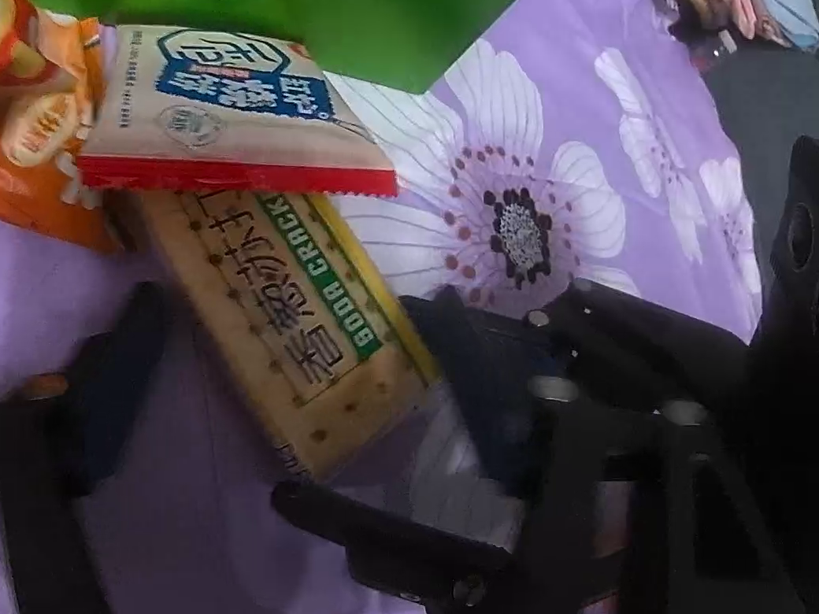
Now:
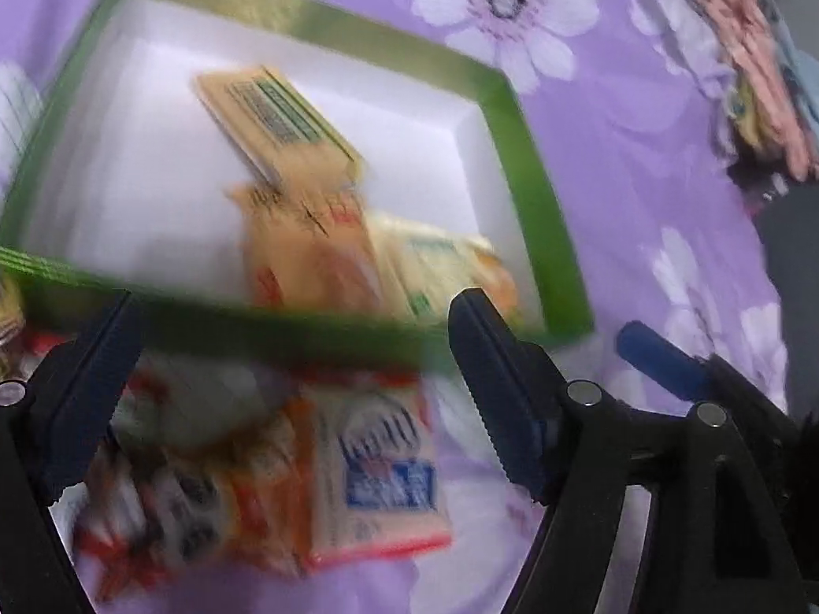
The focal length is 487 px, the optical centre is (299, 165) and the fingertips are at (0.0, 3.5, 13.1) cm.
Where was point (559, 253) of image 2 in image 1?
out of view
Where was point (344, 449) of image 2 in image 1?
[164, 50]
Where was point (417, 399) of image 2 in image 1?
[293, 45]
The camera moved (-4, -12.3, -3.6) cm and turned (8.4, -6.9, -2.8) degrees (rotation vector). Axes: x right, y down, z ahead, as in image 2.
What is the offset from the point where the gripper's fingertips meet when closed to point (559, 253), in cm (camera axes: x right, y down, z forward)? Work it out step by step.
In image 1: out of view, so can't triangulate
Estimated depth ≈ 24.0 cm
Right of the camera ≈ 14.5 cm
Down from the camera ≈ 4.9 cm
Offset = (right, down, depth) − fingertips = (14.5, 4.9, 24.0) − (0.0, 3.5, 13.1) = (14.5, 1.4, 10.9) cm
Between the fingers? no
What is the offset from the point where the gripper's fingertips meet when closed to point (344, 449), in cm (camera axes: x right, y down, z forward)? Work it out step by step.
In image 1: (164, 50)
Lens distortion: too large to triangulate
Estimated depth ≈ 18.1 cm
Right of the camera ≈ 1.9 cm
Down from the camera ≈ 12.1 cm
Offset = (right, down, depth) − fingertips = (1.9, 12.1, 18.1) − (0.0, 3.5, 13.1) = (1.9, 8.6, 5.0) cm
Between the fingers? no
